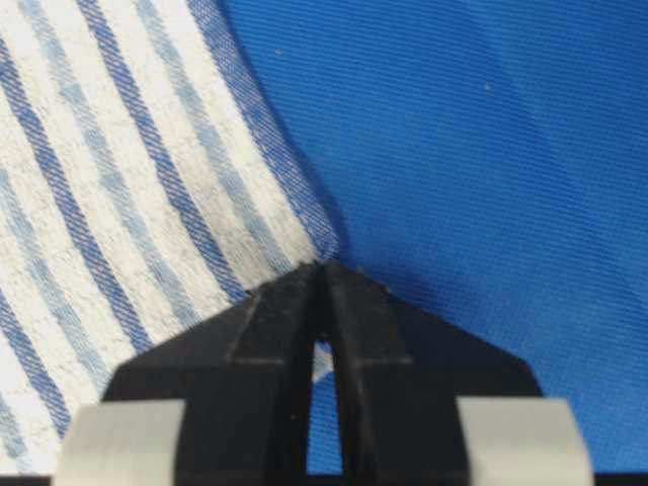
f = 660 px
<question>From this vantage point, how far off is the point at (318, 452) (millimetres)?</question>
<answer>It's 167 millimetres away.</answer>
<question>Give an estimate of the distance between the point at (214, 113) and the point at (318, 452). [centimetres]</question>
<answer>The distance is about 9 centimetres.</answer>
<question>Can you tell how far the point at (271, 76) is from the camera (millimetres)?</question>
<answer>Maybe 169 millimetres.</answer>
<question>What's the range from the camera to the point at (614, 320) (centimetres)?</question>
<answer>It's roughly 17 centimetres from the lens.</answer>
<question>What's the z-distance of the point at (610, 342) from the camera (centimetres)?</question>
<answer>Roughly 16 centimetres.</answer>
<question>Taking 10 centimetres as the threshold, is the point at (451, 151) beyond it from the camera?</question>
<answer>Yes.</answer>
